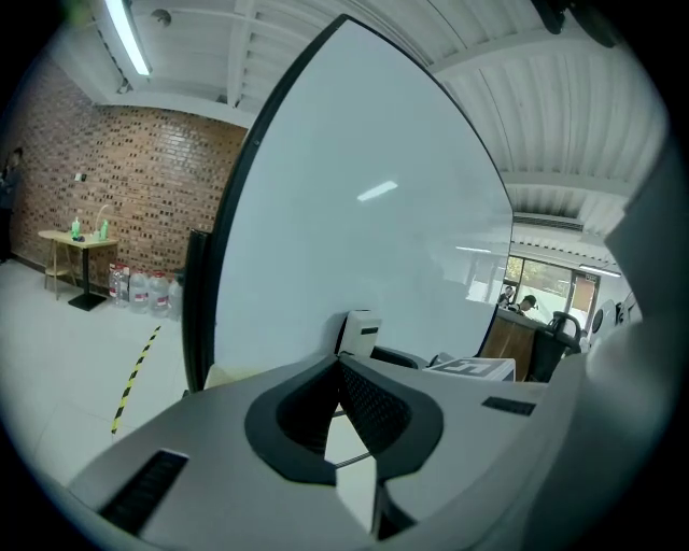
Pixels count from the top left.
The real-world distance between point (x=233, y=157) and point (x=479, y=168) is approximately 2.424 meters.
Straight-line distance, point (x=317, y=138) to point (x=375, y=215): 0.139 meters.
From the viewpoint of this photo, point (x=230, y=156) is 1.567 meters away.
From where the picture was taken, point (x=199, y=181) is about 1.448 meters away.
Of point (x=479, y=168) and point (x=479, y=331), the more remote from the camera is point (x=479, y=331).
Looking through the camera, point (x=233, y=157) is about 1.585 meters away.
